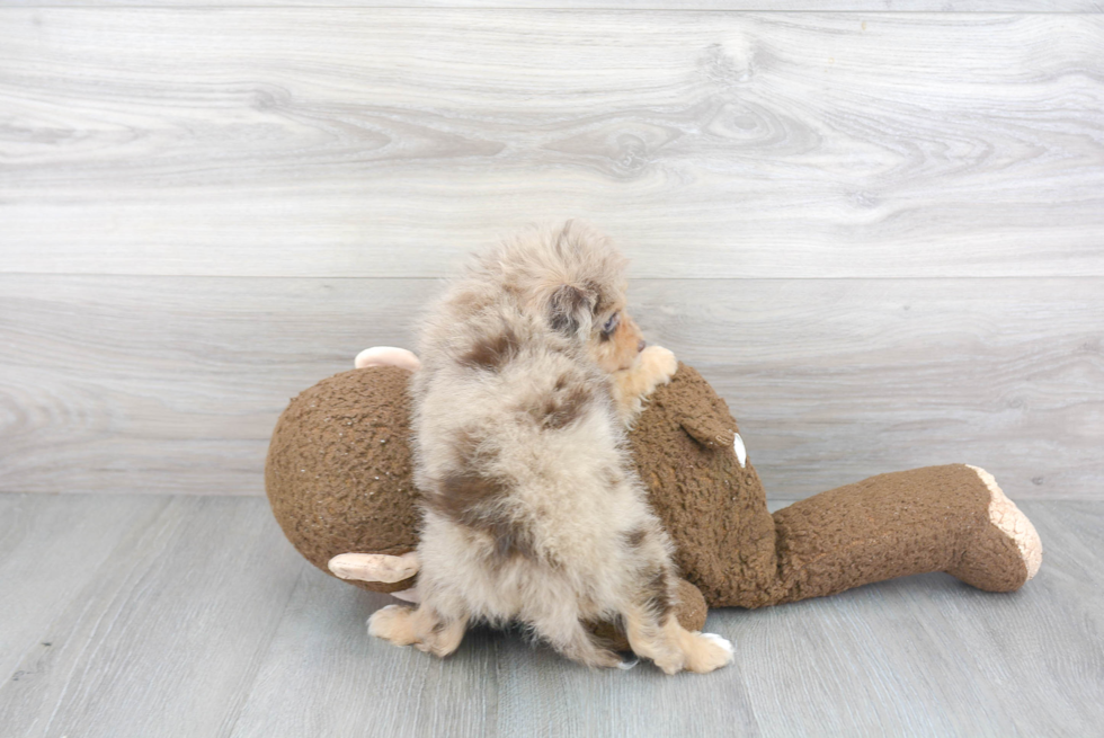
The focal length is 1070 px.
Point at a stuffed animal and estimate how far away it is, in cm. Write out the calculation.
Position in the image: (682, 482)
Edges: (270, 460), (1036, 544)
Span in the image = √((1036 − 270)² + (544 − 460)²) = 771 px
Real span ≈ 50.0 cm
Depth = focal length × real span ÷ span in the image = 1070 × 50.0 ÷ 771 = 69.4 cm
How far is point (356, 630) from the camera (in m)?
0.716
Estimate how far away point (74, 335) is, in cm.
85.4
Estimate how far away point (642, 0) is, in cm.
77.8
